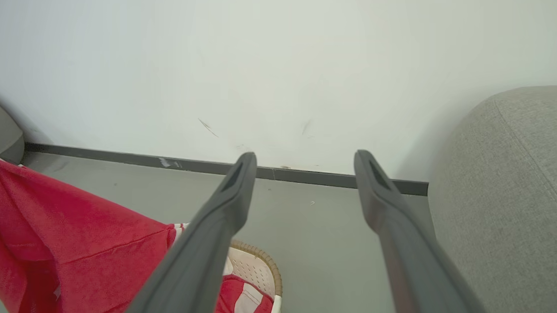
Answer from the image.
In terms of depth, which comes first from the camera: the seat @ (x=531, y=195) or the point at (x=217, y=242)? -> The point at (x=217, y=242) is in front.
